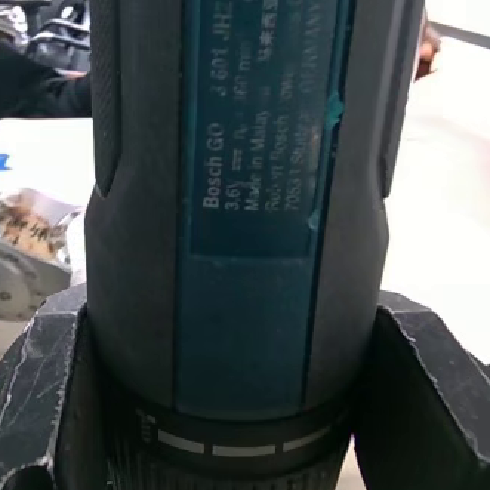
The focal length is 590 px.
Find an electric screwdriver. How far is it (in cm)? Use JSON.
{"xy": [249, 107], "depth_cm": 5.8}
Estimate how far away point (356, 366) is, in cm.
7.4
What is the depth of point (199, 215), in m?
0.061
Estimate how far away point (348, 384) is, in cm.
7.4
